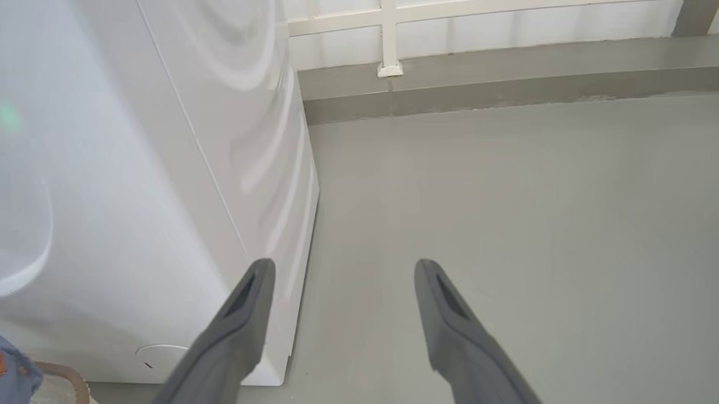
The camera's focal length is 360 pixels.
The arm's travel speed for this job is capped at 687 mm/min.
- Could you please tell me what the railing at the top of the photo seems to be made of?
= It seems to be made of painted metal.
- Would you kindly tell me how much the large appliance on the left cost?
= Sorry, the photo can't tell me that.
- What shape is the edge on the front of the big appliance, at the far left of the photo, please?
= A rounded curve
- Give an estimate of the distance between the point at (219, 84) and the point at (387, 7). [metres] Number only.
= 0.723
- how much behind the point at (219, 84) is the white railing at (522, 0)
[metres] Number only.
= 0.575
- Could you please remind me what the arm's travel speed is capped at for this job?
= The arm's travel speed is capped at 687 mm/min.
